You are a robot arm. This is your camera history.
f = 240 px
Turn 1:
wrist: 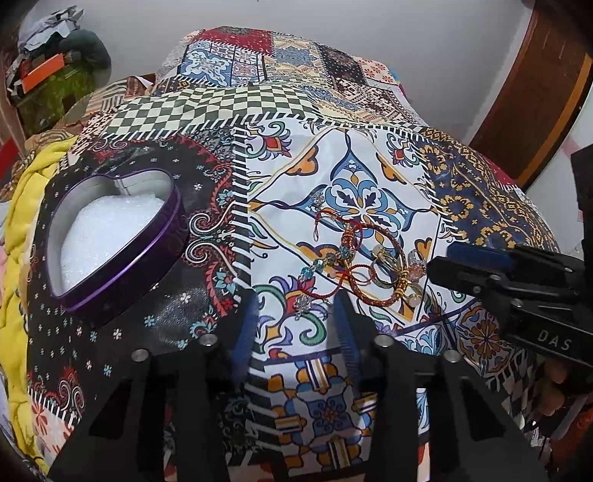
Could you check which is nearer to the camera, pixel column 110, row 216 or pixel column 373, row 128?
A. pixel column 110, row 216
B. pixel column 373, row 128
A

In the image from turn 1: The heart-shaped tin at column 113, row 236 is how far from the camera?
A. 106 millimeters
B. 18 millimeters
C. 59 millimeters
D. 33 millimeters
A

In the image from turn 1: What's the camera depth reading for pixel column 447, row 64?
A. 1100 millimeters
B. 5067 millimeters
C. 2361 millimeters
A

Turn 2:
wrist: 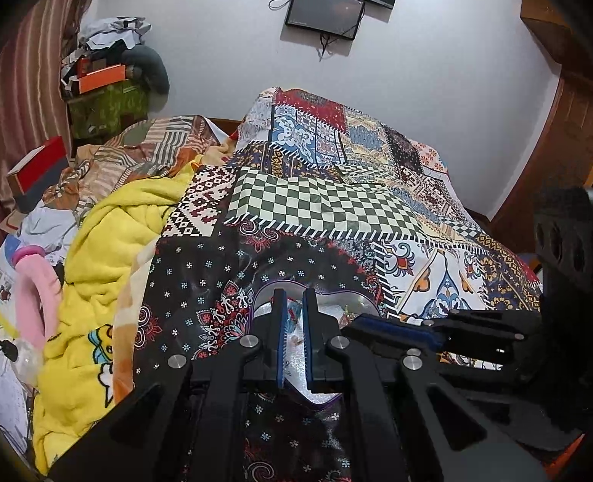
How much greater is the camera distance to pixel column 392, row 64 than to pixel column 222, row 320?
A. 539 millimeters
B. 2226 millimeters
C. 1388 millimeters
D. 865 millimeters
D

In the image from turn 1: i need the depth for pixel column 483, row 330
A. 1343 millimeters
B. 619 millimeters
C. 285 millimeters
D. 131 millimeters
D

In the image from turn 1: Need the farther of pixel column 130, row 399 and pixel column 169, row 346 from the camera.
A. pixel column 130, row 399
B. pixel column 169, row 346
B

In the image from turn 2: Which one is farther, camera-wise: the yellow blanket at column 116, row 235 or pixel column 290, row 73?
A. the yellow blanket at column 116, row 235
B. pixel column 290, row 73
B

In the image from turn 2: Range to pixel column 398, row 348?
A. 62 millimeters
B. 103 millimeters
B

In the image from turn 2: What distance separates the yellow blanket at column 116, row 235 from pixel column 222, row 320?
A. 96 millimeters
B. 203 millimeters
B

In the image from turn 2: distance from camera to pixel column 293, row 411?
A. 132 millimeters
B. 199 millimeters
A

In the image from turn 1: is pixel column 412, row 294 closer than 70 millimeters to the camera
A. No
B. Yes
A

